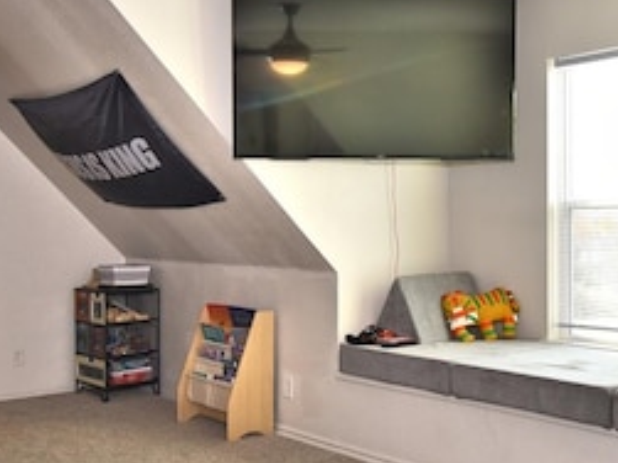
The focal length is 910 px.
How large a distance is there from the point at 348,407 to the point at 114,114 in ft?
6.65

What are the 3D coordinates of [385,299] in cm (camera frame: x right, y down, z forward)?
(44, 38, 518)

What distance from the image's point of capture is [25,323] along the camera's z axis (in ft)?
21.5

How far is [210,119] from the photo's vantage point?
15.1ft

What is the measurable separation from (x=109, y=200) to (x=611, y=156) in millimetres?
3159

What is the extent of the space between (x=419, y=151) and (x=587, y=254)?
1.07 metres

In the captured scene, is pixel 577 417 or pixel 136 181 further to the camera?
pixel 136 181

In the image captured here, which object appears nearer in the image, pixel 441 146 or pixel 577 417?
pixel 577 417

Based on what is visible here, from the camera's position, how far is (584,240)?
15.9 feet

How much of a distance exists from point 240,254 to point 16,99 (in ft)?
5.60

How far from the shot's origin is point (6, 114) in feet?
20.2

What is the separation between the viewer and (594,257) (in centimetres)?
482

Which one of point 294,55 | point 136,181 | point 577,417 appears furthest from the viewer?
point 136,181

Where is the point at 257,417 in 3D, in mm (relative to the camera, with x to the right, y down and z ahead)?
(-289, 1060, 5312)

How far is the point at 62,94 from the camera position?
17.4ft

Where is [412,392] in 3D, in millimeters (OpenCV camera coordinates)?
(518, 795, 4540)

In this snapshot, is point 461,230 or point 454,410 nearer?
point 454,410

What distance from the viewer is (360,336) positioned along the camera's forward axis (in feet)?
16.3

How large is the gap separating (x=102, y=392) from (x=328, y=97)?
9.53 ft

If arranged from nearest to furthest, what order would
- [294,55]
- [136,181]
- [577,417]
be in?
[577,417]
[294,55]
[136,181]

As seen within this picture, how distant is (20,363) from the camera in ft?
21.4

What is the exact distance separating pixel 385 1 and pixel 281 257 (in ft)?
5.25

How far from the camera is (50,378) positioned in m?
6.64
